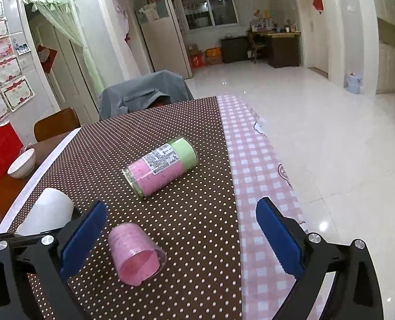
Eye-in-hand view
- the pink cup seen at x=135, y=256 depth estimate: 20 centimeters
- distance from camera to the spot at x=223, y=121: 50 centimeters
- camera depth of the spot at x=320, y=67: 274 centimeters
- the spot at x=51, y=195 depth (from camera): 19 centimeters
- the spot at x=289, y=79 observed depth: 260 centimeters
